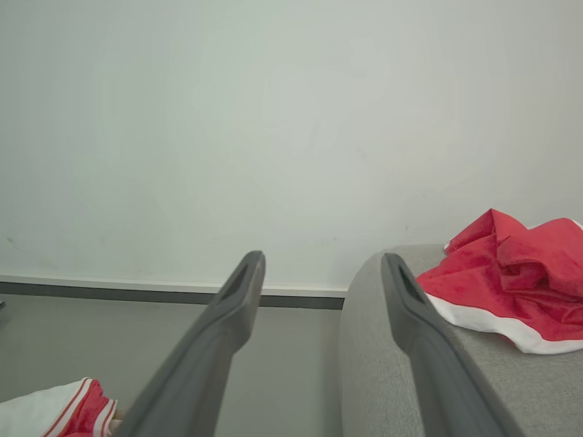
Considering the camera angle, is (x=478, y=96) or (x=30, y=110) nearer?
(x=478, y=96)

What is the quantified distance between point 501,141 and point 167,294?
91.7 cm

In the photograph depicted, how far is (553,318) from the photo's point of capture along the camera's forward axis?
0.829ft

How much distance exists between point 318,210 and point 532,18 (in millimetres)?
569

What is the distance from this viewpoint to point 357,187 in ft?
2.245

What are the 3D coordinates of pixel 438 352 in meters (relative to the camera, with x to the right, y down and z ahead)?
(0.034, 0.031, 0.063)

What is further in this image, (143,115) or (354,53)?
(143,115)

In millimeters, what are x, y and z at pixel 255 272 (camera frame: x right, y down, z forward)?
(-11, 17, 95)

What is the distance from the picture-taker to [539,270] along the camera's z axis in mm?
243

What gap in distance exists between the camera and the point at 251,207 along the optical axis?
0.731m

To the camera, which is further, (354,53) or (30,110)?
(30,110)

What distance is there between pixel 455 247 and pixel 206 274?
0.635 metres

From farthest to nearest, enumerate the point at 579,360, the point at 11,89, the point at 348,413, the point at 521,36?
the point at 11,89 → the point at 521,36 → the point at 348,413 → the point at 579,360

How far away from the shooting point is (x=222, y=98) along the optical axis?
2.114ft

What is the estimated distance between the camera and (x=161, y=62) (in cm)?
63.1

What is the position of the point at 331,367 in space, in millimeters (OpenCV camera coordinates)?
(89, 338, 644)

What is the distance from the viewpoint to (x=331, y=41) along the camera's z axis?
583mm

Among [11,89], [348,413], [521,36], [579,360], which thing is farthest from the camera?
[11,89]

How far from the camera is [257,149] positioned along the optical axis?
2.218ft

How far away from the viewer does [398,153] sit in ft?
2.115

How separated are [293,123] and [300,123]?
0.015m

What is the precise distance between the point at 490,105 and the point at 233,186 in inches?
23.03

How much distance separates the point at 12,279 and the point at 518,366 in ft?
3.836
